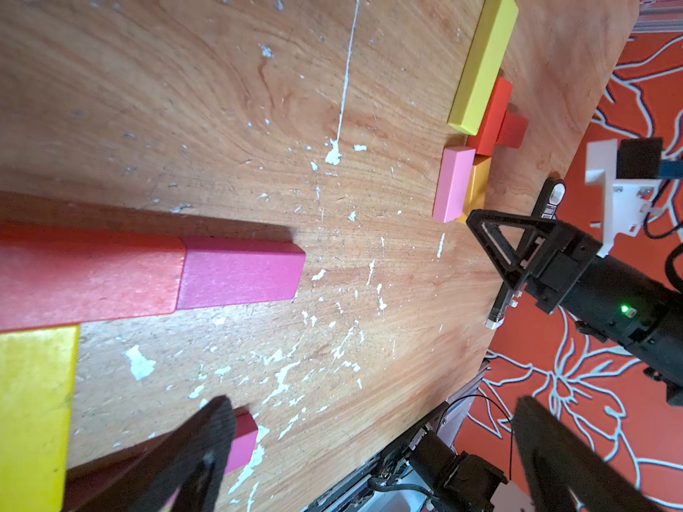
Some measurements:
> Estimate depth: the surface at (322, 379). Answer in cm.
25.1 cm.
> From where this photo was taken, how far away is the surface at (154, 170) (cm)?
12.1 cm.
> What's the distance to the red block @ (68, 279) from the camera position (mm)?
107 mm.
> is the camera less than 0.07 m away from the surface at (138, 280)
No.
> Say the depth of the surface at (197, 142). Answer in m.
0.126 m.
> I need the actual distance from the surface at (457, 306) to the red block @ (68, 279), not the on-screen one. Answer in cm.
38.6 cm.
